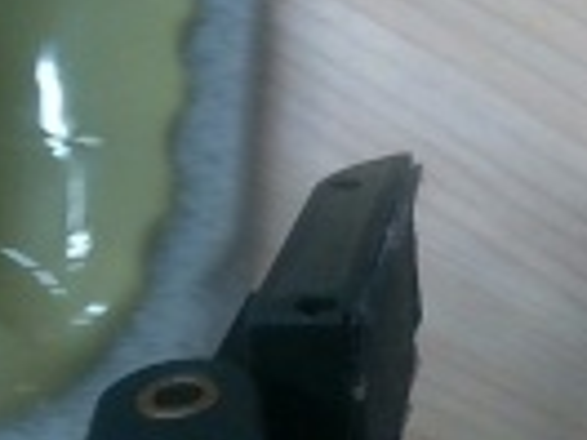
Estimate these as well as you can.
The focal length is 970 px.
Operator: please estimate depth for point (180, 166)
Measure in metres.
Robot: Point (180, 166) sits about 0.147 m away.
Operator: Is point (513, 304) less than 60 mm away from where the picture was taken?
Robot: no
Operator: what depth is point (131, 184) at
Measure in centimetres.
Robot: I'd estimate 14.2 cm.
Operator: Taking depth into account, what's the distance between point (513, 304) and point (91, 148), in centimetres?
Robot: They're about 6.9 cm apart.
